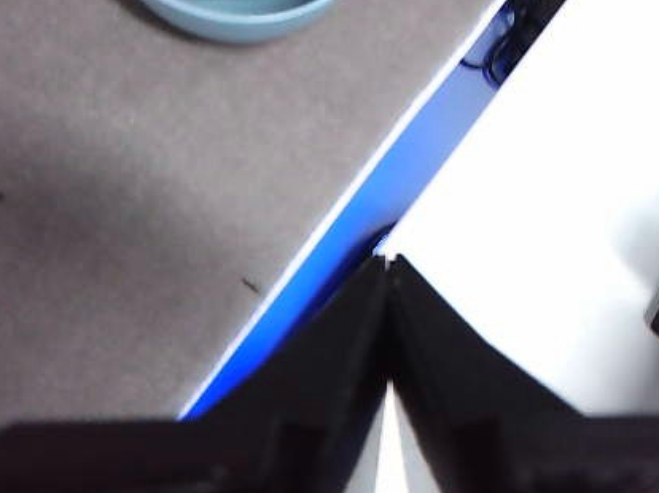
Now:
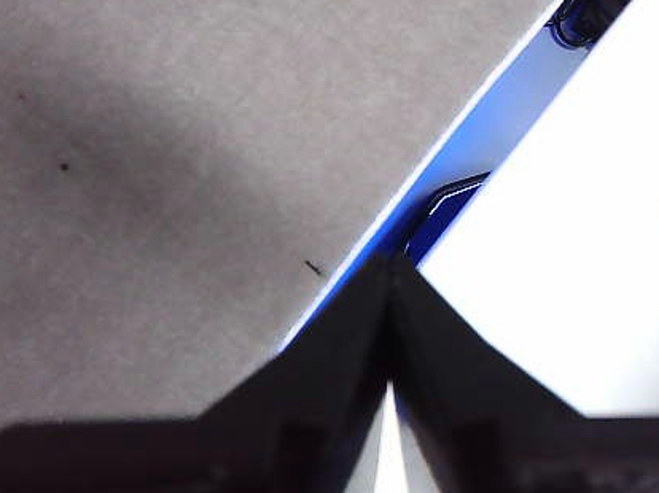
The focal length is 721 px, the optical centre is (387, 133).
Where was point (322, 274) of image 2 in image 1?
[259, 291]
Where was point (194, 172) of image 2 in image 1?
[130, 198]
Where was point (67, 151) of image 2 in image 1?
[2, 181]
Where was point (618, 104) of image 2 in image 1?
[533, 123]
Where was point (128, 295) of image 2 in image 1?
[64, 319]
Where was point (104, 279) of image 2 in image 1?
[39, 304]
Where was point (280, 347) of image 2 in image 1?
[222, 362]
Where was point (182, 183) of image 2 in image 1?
[118, 209]
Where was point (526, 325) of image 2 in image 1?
hidden
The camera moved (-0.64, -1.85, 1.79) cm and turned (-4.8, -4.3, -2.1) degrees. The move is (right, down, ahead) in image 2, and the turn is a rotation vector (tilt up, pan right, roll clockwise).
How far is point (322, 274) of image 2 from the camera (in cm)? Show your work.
Same point in image 1: (259, 291)
Lens distortion: small
Corrected for the turn = (259, 291) rotated by (4.8, 4.3, 2.1) degrees = (311, 224)
Shift in y = 224 - 274 = -50 px
Pixels from centre = 224 - 133 = 91 px
Depth = (focal length * move down - pixels from centre * move ahead) / shift = (721 * (-1.85) - 91 * 1.79) / (-50) = (-1333.85 - 162.89) / (-50) = -1496.74 / (-50) = 29.9 cm
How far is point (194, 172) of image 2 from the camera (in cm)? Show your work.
Same point in image 1: (130, 198)
Lens distortion: small
Corrected for the turn = (130, 198) rotated by (4.8, 4.3, 2.1) degrees = (189, 128)
Shift in y = 128 - 172 = -44 px
Pixels from centre = 128 - 133 = -5 px
Depth = (focal length * move down - pixels from centre * move ahead) / shift = (721 * (-1.85) - (-5) * 1.79) / (-44) = (-1333.85 - (-8.95)) / (-44) = -1324.9 / (-44) = 30.1 cm
